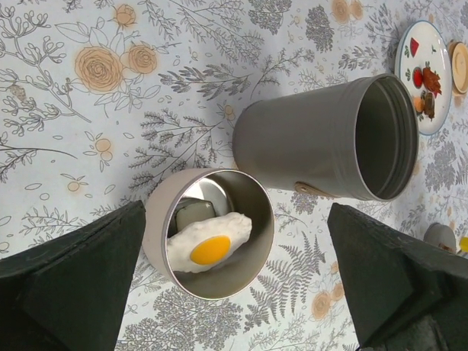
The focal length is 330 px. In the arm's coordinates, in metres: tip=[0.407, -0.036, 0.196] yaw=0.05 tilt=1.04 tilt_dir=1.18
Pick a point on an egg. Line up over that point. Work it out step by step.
Egg: pixel (211, 238)
Spot straight below the gripper: (121, 195)
Gap right in the image ≈ 0.064 m
Gap up in the image ≈ -0.037 m
Image right, in the arm's axes = (cos(yaw), sin(yaw)) = (cos(0.05), sin(0.05)) = (0.999, 0.050)
Image up, in the arm's axes = (-sin(yaw), cos(yaw)) = (-0.050, 0.999)
Move = gap right × image right + gap up × image up = 0.064 × (0.999, 0.050) + (-0.037) × (-0.050, 0.999) = (0.066, -0.034) m
New position = tip + move = (0.407, -0.036) + (0.066, -0.034) = (0.473, -0.070) m
Length of the move = √(0.066² + (-0.034)²) = 0.074 m
Lined up before moving (within 0.02 m)? 0.074 ≥ 0.02, so no
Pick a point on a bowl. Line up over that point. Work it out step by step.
Bowl: pixel (226, 187)
Spot straight below the gripper: (121, 195)
Gap right in the image ≈ 0.105 m
Gap up in the image ≈ 0.007 m
Image right, in the arm's axes = (cos(yaw), sin(yaw)) = (cos(0.05), sin(0.05)) = (0.999, 0.050)
Image up, in the arm's axes = (-sin(yaw), cos(yaw)) = (-0.050, 0.999)
Move = gap right × image right + gap up × image up = 0.105 × (0.999, 0.050) + 0.007 × (-0.050, 0.999) = (0.105, 0.012) m
New position = tip + move = (0.407, -0.036) + (0.105, 0.012) = (0.512, -0.024) m
Length of the move = √(0.105² + 0.012²) = 0.106 m
Lined up before moving (within 0.02 m)? 0.106 ≥ 0.02, so no
